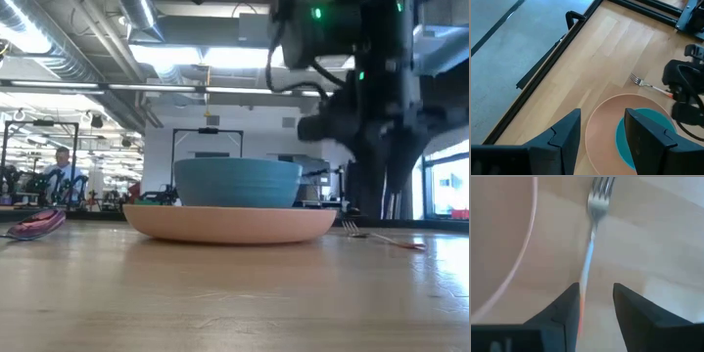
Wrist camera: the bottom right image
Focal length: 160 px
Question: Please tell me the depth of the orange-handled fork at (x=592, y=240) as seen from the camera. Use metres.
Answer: 0.167 m

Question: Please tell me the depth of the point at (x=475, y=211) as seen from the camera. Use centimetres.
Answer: 13.7 cm

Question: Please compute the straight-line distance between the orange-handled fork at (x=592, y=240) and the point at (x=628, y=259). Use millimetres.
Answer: 47 mm

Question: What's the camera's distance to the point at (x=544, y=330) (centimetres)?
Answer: 3.4 cm

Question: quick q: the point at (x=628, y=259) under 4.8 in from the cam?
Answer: No

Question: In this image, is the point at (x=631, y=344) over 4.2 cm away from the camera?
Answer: Yes

